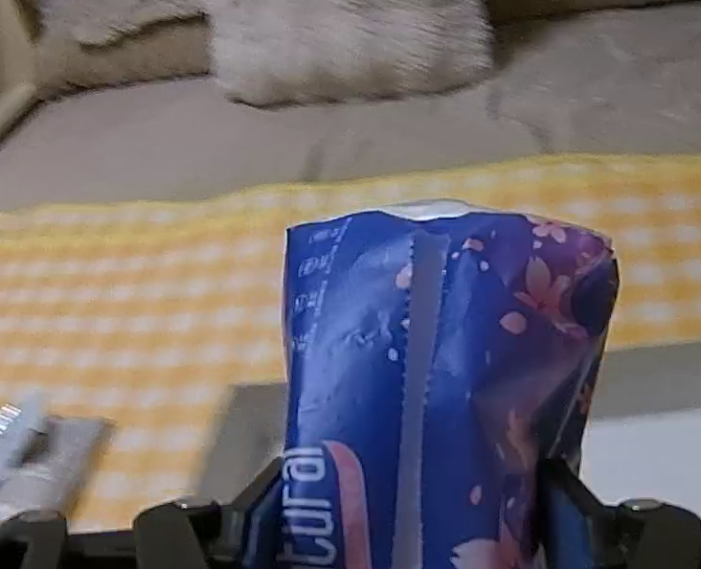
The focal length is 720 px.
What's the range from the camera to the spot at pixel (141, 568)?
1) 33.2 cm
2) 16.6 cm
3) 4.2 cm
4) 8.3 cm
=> 4) 8.3 cm
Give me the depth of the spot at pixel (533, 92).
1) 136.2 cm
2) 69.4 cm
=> 2) 69.4 cm
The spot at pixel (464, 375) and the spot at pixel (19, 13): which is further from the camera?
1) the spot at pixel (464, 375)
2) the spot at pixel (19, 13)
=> 2) the spot at pixel (19, 13)
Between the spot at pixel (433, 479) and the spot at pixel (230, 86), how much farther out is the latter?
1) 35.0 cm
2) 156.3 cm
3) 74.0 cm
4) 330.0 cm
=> 3) 74.0 cm
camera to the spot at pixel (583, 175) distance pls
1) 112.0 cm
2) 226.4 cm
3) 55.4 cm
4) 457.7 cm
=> 3) 55.4 cm
